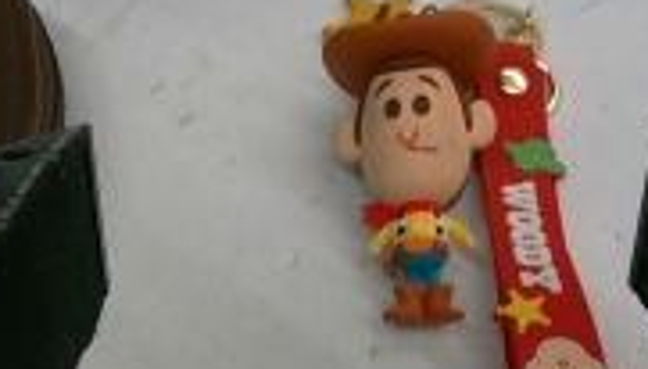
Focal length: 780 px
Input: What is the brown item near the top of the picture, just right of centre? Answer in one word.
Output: Hat
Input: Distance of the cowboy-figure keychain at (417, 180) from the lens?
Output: 16.4 cm
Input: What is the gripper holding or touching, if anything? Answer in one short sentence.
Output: The gripper doesn't appear to be holding anything.
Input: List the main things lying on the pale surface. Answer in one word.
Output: Keychain
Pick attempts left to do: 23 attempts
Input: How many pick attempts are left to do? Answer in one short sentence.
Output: There are 23 attempts left to do.
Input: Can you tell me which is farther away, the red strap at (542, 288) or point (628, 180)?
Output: point (628, 180)
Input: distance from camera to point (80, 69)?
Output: 21.1 cm
